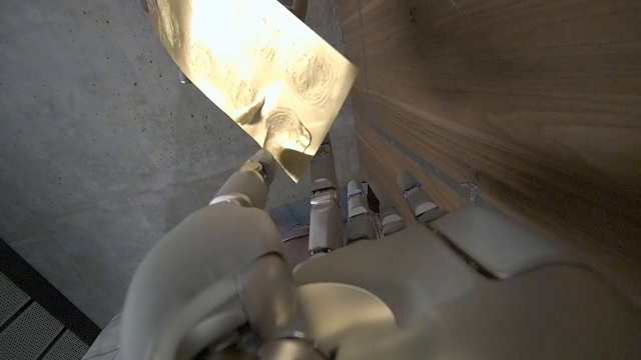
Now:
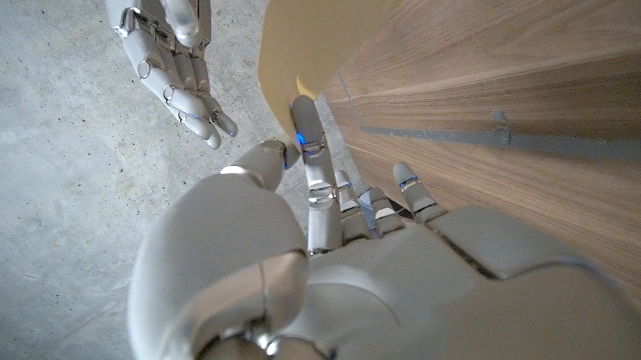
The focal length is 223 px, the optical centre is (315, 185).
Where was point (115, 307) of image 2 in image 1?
[108, 205]
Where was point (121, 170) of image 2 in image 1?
[135, 84]
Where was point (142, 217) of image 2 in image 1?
[147, 134]
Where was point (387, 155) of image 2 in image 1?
[384, 160]
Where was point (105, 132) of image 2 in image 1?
[126, 41]
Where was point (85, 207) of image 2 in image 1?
[96, 107]
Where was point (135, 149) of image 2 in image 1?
[152, 67]
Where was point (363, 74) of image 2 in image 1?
[383, 74]
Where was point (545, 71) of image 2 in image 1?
[517, 156]
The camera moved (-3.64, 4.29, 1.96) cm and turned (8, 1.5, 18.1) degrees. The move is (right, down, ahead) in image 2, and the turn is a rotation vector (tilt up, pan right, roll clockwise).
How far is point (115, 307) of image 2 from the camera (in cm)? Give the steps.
Same point in image 1: (108, 205)
Lens distortion: small, but non-square pixels can throw off triangulation
Depth by eye ≈ 84.6 cm
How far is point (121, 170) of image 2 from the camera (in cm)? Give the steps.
Same point in image 1: (135, 84)
Lens distortion: small, but non-square pixels can throw off triangulation
Depth by eye ≈ 74.4 cm
